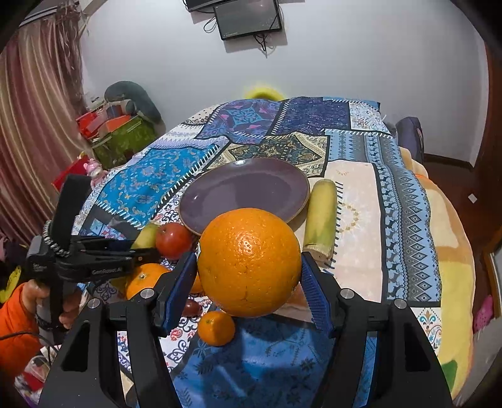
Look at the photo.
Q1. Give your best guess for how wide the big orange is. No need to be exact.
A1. Something like 0.06 meters.

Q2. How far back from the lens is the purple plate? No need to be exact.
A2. Its depth is about 0.30 meters.

